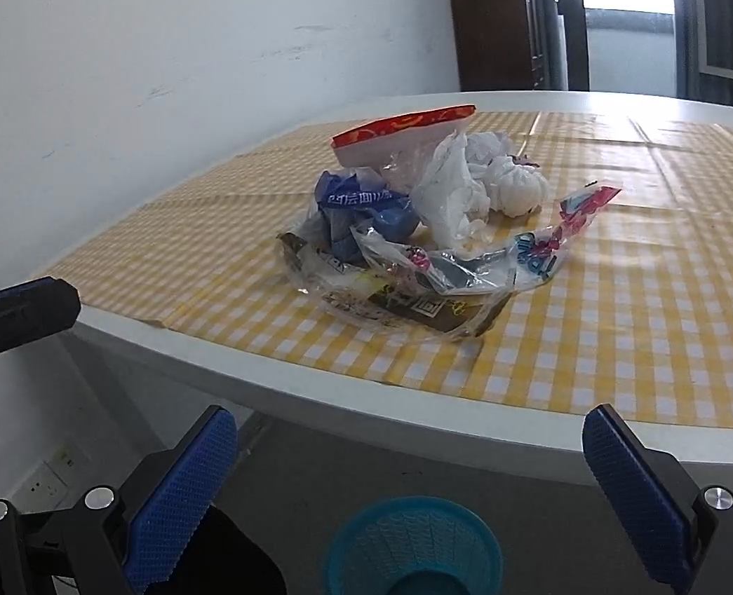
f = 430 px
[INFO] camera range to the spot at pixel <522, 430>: 17.3 cm
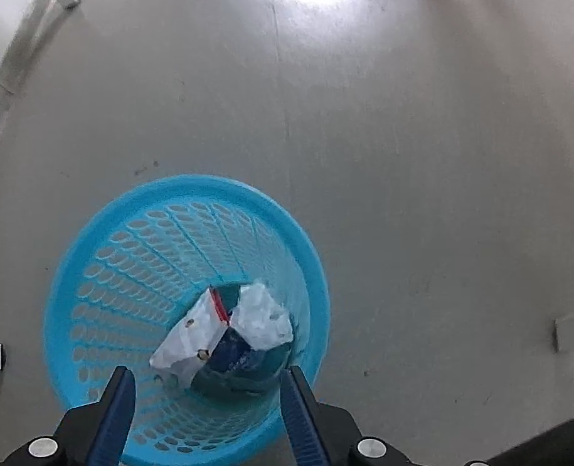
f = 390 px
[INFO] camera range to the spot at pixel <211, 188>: 34.4 cm
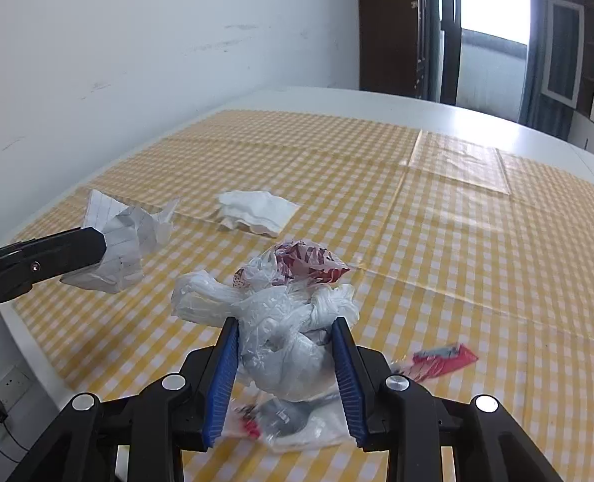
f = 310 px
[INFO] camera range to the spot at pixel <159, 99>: 76.1 cm
